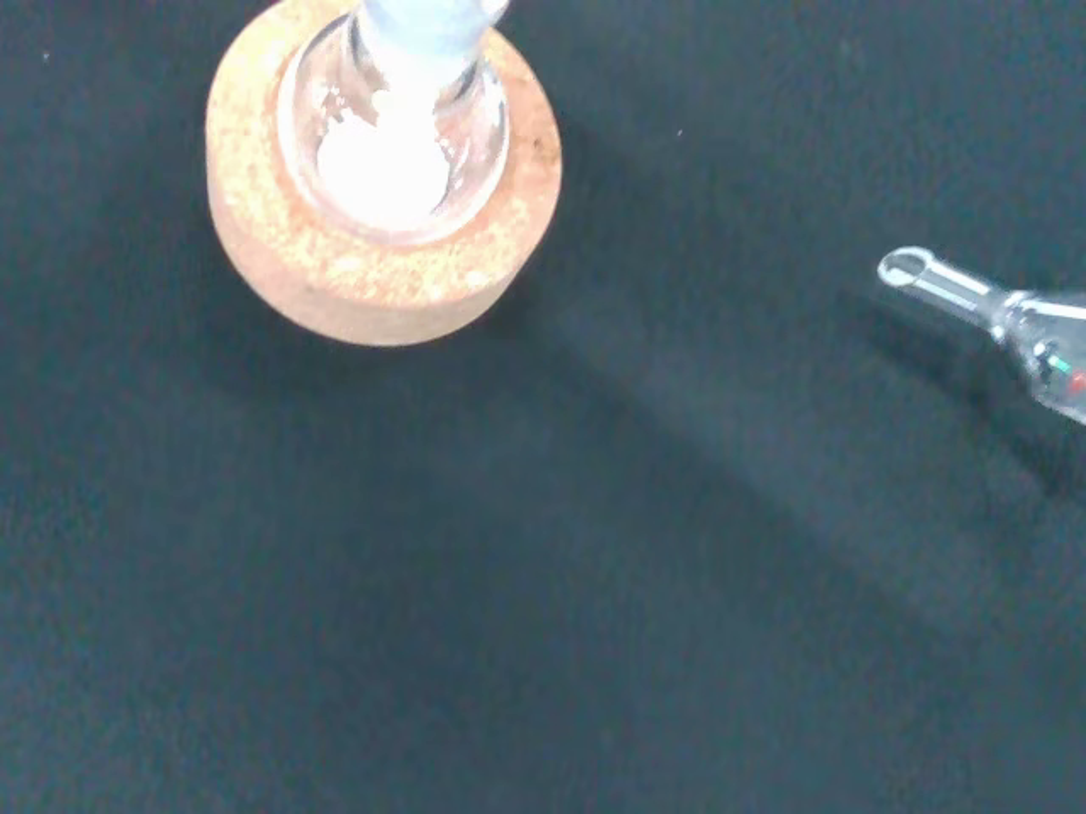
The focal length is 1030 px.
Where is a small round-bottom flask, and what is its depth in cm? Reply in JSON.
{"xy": [394, 117], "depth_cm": 21.0}
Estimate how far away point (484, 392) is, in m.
0.254
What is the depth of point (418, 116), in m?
0.209
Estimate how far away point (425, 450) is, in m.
0.245
